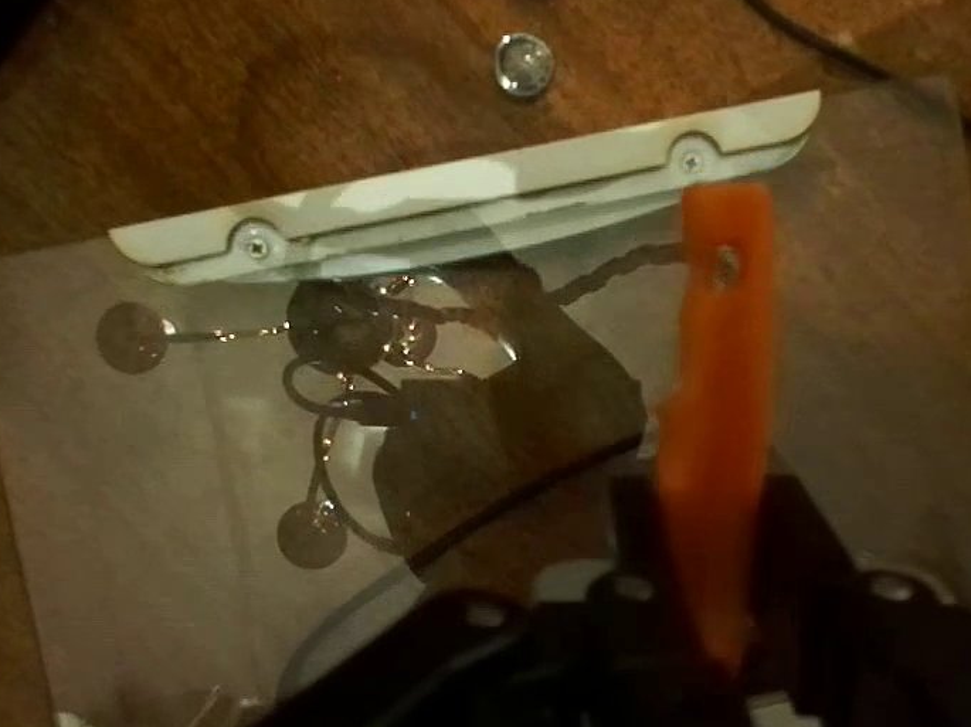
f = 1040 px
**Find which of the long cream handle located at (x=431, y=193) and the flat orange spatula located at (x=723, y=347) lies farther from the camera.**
the long cream handle

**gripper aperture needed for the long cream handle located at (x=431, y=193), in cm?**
2.7 cm

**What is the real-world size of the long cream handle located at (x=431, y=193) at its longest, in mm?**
182 mm

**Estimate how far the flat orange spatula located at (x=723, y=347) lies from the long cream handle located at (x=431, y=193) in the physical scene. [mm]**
150 mm

